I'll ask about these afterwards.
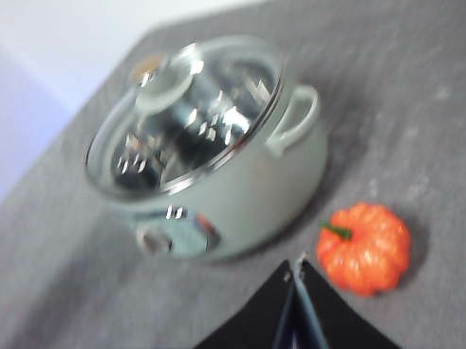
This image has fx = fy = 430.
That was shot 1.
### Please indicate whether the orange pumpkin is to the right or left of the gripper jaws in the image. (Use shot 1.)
right

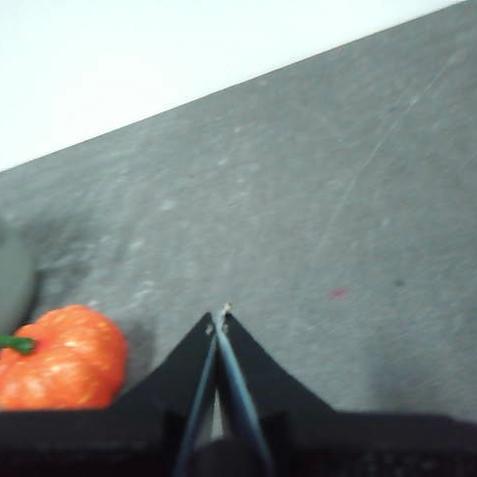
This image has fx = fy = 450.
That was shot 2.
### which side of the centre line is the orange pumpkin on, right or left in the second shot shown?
left

